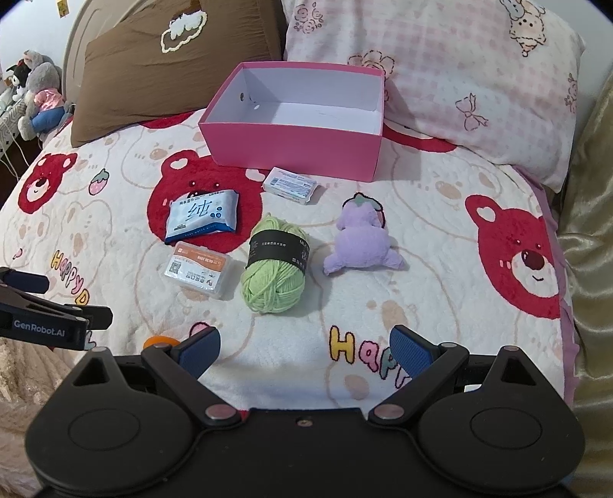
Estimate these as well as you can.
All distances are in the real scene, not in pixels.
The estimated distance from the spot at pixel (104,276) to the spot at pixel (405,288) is 0.470 m.
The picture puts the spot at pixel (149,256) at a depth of 0.406 m.
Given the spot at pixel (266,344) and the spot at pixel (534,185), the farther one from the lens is the spot at pixel (534,185).
